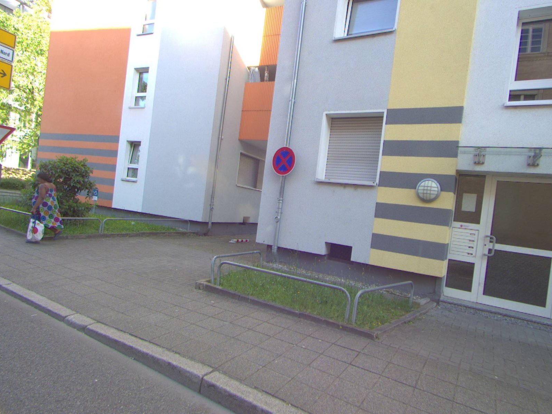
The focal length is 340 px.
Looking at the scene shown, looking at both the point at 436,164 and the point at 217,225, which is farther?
the point at 217,225

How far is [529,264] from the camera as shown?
5.27m

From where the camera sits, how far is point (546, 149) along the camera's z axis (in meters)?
5.01

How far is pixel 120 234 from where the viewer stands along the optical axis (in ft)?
31.9

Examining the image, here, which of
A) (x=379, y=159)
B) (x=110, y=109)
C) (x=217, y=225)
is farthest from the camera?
(x=110, y=109)

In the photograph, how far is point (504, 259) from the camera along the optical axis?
551cm

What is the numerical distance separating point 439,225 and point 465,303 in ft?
4.48

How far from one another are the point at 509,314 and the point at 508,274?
26.2 inches

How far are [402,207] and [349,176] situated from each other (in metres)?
1.31

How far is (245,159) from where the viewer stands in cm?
1460

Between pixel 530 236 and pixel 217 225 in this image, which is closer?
pixel 530 236

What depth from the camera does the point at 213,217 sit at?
12422mm

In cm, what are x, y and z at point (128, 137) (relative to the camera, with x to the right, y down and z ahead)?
(-585, -263, 1375)

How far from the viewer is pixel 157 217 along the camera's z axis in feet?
43.0

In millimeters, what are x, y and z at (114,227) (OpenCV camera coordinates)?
(-4759, 600, 10163)

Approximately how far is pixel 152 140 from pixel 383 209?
9.99 meters

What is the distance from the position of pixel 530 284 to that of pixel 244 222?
1106cm

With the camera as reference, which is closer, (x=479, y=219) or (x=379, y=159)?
(x=479, y=219)

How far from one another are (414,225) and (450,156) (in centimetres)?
126

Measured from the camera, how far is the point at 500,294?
18.1 feet

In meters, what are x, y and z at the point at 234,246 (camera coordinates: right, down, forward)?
(-1.31, 1.19, 10.70)

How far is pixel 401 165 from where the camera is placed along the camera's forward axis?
608 centimetres

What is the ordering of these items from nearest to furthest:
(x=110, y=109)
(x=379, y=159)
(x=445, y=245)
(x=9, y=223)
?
(x=445, y=245)
(x=379, y=159)
(x=9, y=223)
(x=110, y=109)
